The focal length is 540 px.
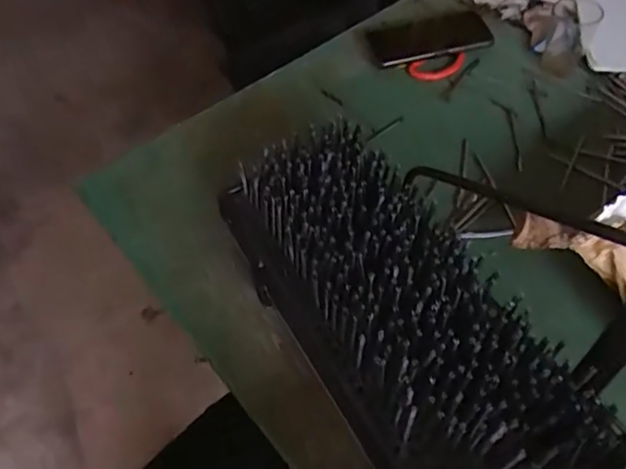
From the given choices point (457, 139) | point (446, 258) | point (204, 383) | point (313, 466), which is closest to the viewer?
point (446, 258)

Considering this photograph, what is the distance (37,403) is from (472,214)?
98.2cm

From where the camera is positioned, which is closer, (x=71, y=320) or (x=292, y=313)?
(x=292, y=313)

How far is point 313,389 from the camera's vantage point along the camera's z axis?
470mm

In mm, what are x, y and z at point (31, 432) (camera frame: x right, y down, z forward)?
(-564, 396, 1105)

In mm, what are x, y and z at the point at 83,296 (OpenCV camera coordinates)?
(-592, 160, 1412)

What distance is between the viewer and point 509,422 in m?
0.32

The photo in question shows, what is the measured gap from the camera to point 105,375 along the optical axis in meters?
1.18

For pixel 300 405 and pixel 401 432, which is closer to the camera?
pixel 401 432

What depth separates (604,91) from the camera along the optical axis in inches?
26.11

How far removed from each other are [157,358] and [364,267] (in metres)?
0.90

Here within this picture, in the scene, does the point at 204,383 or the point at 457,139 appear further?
the point at 204,383

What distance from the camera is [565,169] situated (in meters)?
0.60

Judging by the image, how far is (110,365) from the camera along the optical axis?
118.6 centimetres

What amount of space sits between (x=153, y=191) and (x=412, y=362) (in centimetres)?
38.4

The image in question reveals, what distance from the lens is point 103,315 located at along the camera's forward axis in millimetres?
1253

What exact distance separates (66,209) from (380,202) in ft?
3.96

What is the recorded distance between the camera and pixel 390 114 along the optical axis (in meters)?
0.67

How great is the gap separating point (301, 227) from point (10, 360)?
104.8cm

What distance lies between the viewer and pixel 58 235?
141.4cm

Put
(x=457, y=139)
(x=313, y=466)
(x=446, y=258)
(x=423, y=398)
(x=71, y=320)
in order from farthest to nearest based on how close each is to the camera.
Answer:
(x=71, y=320), (x=457, y=139), (x=313, y=466), (x=446, y=258), (x=423, y=398)

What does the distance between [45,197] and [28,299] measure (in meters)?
0.26

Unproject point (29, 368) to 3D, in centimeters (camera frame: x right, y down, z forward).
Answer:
(-60.0, 28.4, 116.5)
